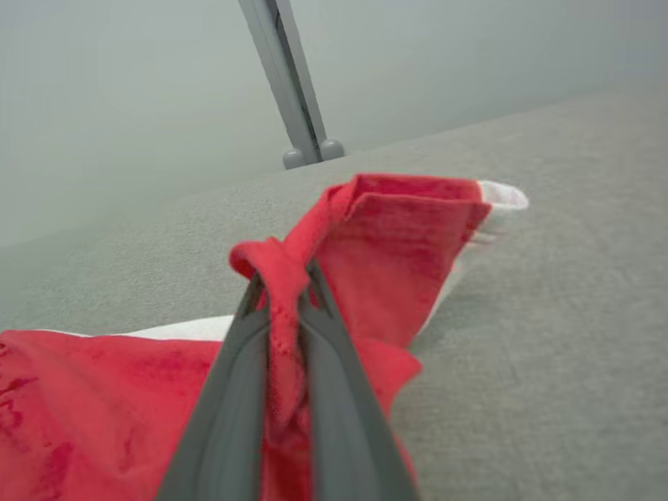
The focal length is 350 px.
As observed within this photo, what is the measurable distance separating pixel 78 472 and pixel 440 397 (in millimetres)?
159

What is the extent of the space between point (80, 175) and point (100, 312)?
1.850ft

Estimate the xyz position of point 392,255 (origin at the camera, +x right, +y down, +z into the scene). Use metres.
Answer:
(0.021, 0.002, 0.129)

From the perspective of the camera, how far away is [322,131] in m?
0.598

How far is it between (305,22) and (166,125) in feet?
0.947

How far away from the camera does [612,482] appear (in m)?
0.122

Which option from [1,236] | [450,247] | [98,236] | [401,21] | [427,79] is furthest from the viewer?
[1,236]

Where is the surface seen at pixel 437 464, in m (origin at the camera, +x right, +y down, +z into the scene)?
(0.039, 0.080, 0.135)

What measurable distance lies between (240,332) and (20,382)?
7.04 inches

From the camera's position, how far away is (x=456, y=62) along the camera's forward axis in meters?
0.521

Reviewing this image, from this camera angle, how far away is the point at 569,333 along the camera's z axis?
0.526ft

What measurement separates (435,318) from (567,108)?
239mm

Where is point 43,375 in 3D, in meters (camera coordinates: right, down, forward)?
(-0.141, 0.061, 0.151)

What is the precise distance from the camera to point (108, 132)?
1.905 ft

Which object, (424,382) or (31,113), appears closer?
(424,382)

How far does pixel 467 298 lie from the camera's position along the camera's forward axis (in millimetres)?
183

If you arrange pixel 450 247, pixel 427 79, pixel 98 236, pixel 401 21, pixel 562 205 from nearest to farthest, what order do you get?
pixel 450 247 → pixel 562 205 → pixel 98 236 → pixel 401 21 → pixel 427 79

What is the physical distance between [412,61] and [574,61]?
0.738 ft

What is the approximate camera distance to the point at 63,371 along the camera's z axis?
15.4cm

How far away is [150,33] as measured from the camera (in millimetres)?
478

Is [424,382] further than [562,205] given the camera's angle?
No

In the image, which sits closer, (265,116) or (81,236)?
(81,236)

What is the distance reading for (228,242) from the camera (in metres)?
0.266
